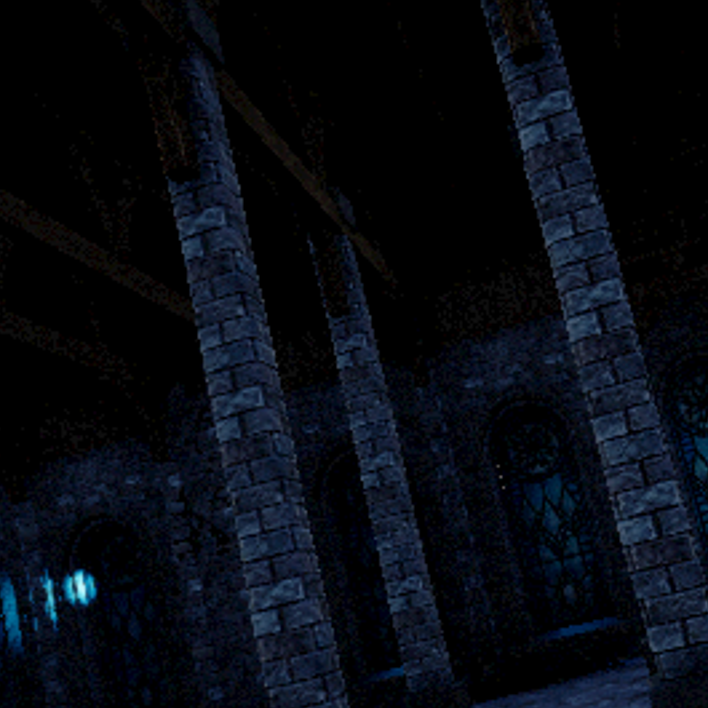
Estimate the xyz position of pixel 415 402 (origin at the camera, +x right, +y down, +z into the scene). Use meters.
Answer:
(1.14, 0.95, 14.96)

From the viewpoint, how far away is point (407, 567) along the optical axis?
10.5 m

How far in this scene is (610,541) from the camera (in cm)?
1303

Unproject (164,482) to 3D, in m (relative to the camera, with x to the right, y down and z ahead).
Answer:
(-3.36, 2.49, 16.08)

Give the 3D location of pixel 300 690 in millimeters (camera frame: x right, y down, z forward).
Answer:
(-413, 2699, 6559)

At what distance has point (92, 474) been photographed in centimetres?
1668

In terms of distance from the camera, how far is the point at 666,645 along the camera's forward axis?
226 inches

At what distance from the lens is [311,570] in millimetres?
7030

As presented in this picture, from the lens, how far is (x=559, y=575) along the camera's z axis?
542 inches

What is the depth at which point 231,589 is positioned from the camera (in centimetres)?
1521

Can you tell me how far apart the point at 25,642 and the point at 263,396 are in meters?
11.6

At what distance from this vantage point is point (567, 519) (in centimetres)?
1396

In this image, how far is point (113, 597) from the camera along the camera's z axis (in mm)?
16365
